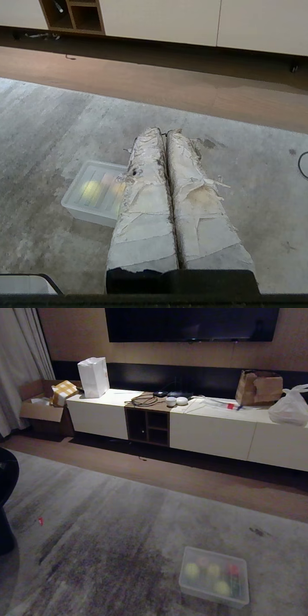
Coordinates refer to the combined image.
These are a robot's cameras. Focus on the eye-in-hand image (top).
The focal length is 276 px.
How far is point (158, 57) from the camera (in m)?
1.44
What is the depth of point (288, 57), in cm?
128.9
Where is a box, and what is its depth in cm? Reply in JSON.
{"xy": [87, 213], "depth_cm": 74.6}
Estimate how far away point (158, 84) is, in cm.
127.3
